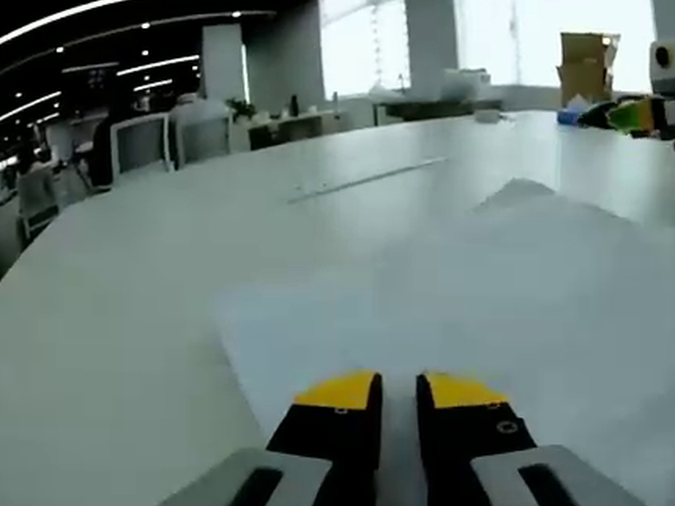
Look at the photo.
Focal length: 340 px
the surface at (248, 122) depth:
3.20 meters
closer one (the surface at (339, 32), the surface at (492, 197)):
the surface at (492, 197)
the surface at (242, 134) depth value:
2.88 meters
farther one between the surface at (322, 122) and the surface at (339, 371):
the surface at (322, 122)
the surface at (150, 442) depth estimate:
0.11 meters
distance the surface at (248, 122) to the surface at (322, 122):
0.79 meters
